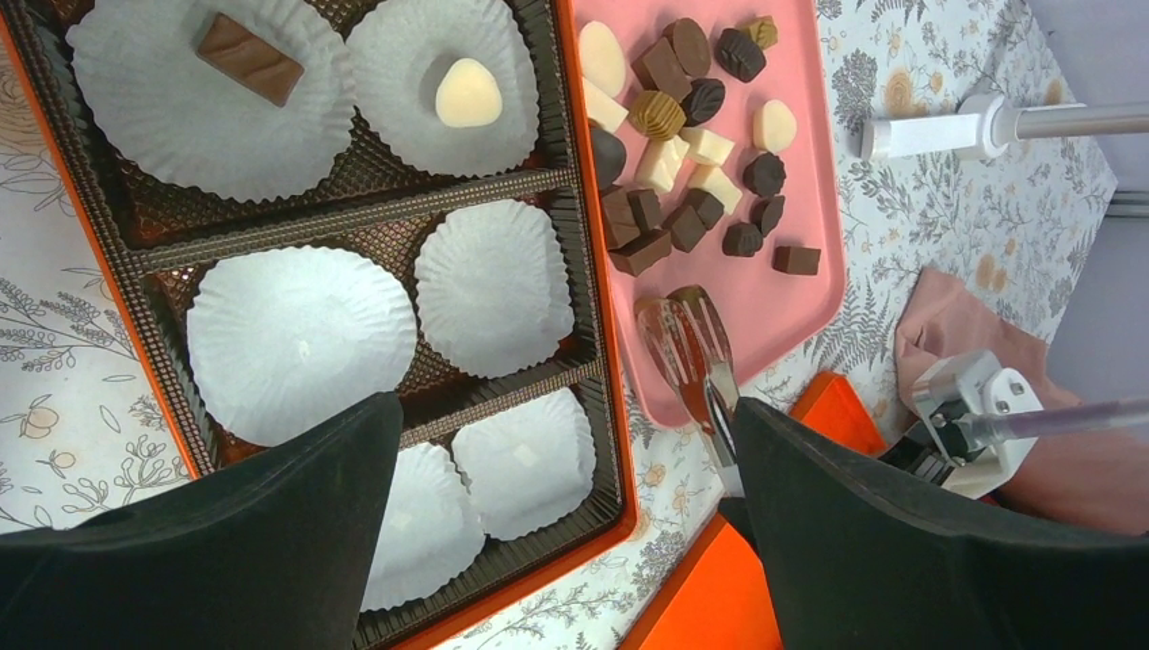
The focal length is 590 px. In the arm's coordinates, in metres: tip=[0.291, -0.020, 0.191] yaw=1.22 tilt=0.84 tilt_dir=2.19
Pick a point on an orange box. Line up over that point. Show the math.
Orange box: pixel (617, 406)
Spot straight below the gripper: (390, 309)
Offset right in the image ≈ 0.112 m
Offset up in the image ≈ -0.060 m
Image right, in the arm's axes = (cos(yaw), sin(yaw)) = (cos(1.22), sin(1.22)) = (0.344, 0.939)
Image up, in the arm's axes = (-sin(yaw), cos(yaw)) = (-0.939, 0.344)
Move = offset right * image right + offset up * image up = 0.112 * (0.344, 0.939) + (-0.060) * (-0.939, 0.344) = (0.095, 0.085) m
New position = tip + move = (0.291, -0.020) + (0.095, 0.085) = (0.386, 0.065) m
Length of the move = sqrt(0.095^2 + 0.085^2) = 0.127 m
Lined up already (within 0.02 m)? 0.127 >= 0.02, so no
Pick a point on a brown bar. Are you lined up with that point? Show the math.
Brown bar: pixel (251, 58)
Spot straight below the gripper: (390, 309)
Offset right in the image ≈ -0.051 m
Offset up in the image ≈ 0.110 m
Image right, in the arm's axes = (cos(yaw), sin(yaw)) = (cos(1.22), sin(1.22)) = (0.344, 0.939)
Image up, in the arm's axes = (-sin(yaw), cos(yaw)) = (-0.939, 0.344)
Move = offset right * image right + offset up * image up = -0.051 * (0.344, 0.939) + 0.110 * (-0.939, 0.344) = (-0.121, -0.010) m
New position = tip + move = (0.291, -0.020) + (-0.121, -0.010) = (0.170, -0.030) m
Length of the move = sqrt((-0.121)^2 + (-0.010)^2) = 0.121 m
Lined up (within 0.02 m)? 0.121 >= 0.02, so no
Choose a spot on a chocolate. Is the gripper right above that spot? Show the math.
Chocolate: pixel (691, 137)
Spot straight below the gripper: (390, 309)
Offset right in the image ≈ 0.188 m
Offset up in the image ≈ 0.093 m
Image right, in the arm's axes = (cos(yaw), sin(yaw)) = (cos(1.22), sin(1.22)) = (0.344, 0.939)
Image up, in the arm's axes = (-sin(yaw), cos(yaw)) = (-0.939, 0.344)
Move = offset right * image right + offset up * image up = 0.188 * (0.344, 0.939) + 0.093 * (-0.939, 0.344) = (-0.023, 0.209) m
New position = tip + move = (0.291, -0.020) + (-0.023, 0.209) = (0.268, 0.189) m
Length of the move = sqrt((-0.023)^2 + 0.209^2) = 0.210 m
Lined up (within 0.02 m)? 0.210 >= 0.02, so no
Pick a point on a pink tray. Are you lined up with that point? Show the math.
Pink tray: pixel (813, 163)
Spot straight below the gripper: (390, 309)
Offset right in the image ≈ 0.327 m
Offset up in the image ≈ 0.086 m
Image right, in the arm's axes = (cos(yaw), sin(yaw)) = (cos(1.22), sin(1.22)) = (0.344, 0.939)
Image up, in the arm's axes = (-sin(yaw), cos(yaw)) = (-0.939, 0.344)
Move = offset right * image right + offset up * image up = 0.327 * (0.344, 0.939) + 0.086 * (-0.939, 0.344) = (0.032, 0.337) m
New position = tip + move = (0.291, -0.020) + (0.032, 0.337) = (0.323, 0.317) m
Length of the move = sqrt(0.032^2 + 0.337^2) = 0.339 m
Lined up (within 0.02 m)? 0.339 >= 0.02, so no
